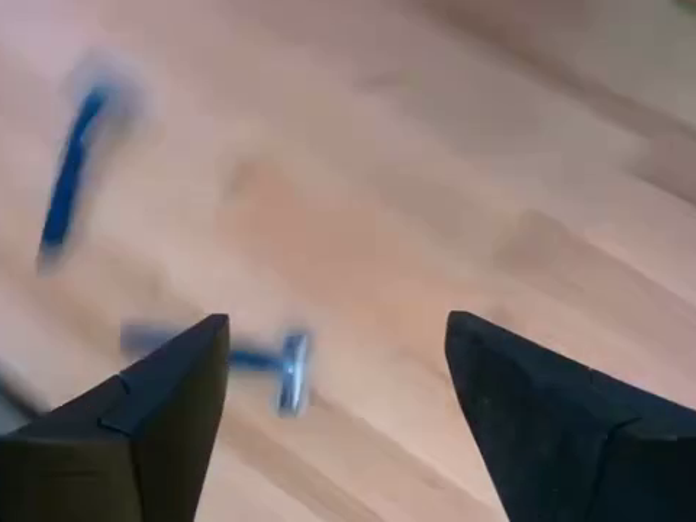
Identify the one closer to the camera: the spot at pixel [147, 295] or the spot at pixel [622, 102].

spot at pixel [622, 102]

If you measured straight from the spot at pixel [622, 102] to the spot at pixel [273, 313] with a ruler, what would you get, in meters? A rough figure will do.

0.18

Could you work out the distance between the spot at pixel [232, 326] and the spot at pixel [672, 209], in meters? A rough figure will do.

0.21

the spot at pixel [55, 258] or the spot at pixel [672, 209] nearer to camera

spot at pixel [672, 209]

